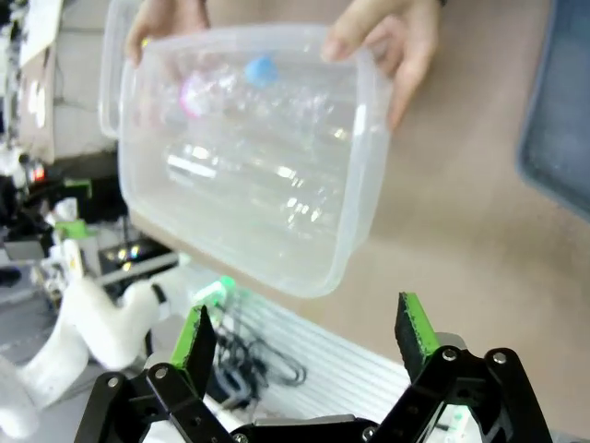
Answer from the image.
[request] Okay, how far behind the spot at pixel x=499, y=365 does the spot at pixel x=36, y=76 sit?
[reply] My estimate is 123.5 centimetres.
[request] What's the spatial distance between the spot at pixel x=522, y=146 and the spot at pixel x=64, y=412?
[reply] roughly 360.1 centimetres
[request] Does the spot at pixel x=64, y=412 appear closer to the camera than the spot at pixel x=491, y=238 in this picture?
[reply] no
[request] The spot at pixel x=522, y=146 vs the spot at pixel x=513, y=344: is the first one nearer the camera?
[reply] yes
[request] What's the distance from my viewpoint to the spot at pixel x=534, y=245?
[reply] 31.6 centimetres from the camera.
